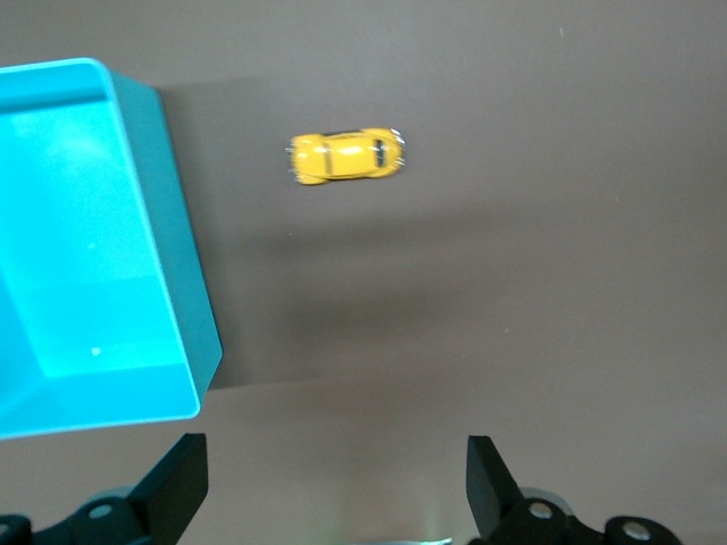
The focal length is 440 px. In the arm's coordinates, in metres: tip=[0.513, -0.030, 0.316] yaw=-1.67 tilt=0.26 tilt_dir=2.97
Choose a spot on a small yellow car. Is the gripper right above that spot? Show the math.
Small yellow car: at (324, 158)
Spot straight below the gripper: (362, 231)
Error right in the picture ≈ -0.032 m
Error up in the picture ≈ 0.080 m
Picture right, in the arm's axes = (cos(yaw), sin(yaw)) = (cos(-1.67), sin(-1.67)) = (-0.099, -0.995)
Picture up, in the arm's axes = (-sin(yaw), cos(yaw)) = (0.995, -0.099)
Move = error right · picture right + error up · picture up = -0.032 · (-0.099, -0.995) + 0.080 · (0.995, -0.099) = (0.083, 0.024) m
Goal = tip + move = (0.513, -0.030) + (0.083, 0.024) = (0.596, -0.006) m
Length of the move = √(0.083² + 0.024²) = 0.086 m
Lined up (within 0.02 m)? 0.086 ≥ 0.02, so no
